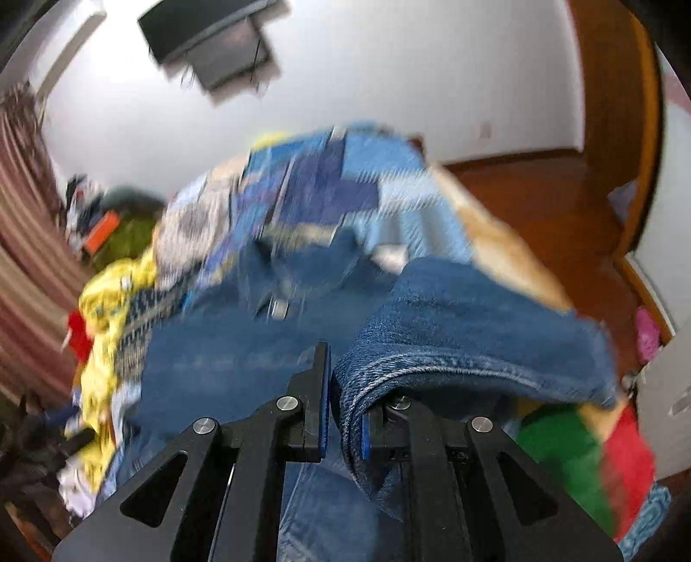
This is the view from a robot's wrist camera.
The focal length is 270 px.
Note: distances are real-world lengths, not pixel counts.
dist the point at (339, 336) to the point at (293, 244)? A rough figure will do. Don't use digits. seventeen centimetres
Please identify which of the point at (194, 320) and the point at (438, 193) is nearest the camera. the point at (194, 320)
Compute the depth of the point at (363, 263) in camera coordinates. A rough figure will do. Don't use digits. thirty-one centimetres
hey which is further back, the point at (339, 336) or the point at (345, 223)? the point at (345, 223)
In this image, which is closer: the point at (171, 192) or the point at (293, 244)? the point at (293, 244)
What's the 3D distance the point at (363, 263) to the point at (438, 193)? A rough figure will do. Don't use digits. twenty-five centimetres
